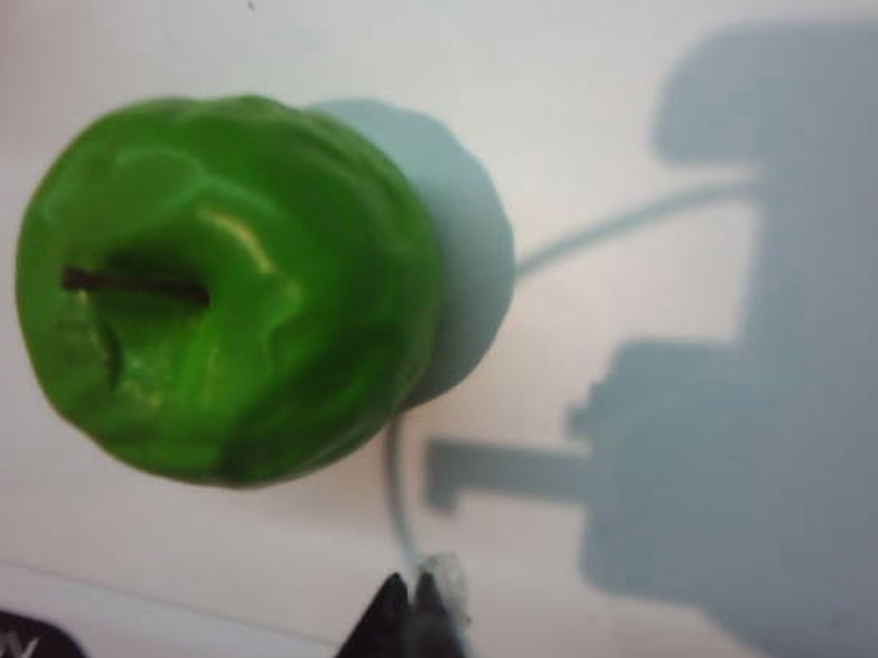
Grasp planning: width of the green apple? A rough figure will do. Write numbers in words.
eight centimetres
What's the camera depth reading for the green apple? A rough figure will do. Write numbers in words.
twelve centimetres
